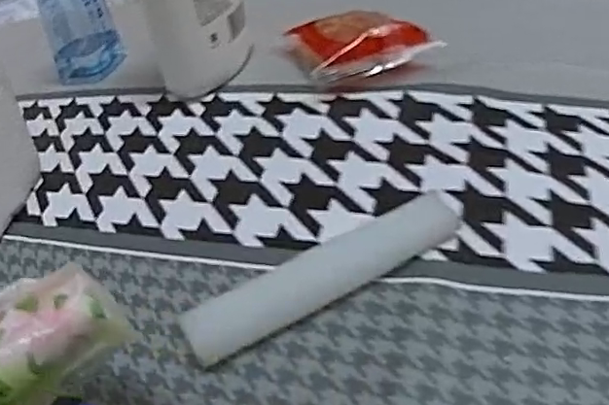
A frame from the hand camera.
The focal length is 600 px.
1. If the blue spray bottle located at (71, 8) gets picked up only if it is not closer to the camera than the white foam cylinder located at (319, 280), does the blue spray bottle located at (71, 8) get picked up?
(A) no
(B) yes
B
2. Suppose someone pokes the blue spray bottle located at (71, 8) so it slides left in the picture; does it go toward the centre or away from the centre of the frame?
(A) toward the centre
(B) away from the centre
B
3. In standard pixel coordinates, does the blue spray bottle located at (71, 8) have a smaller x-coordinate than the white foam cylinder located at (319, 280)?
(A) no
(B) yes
B
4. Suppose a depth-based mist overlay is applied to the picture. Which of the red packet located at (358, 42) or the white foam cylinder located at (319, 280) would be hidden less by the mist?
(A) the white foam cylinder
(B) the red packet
A
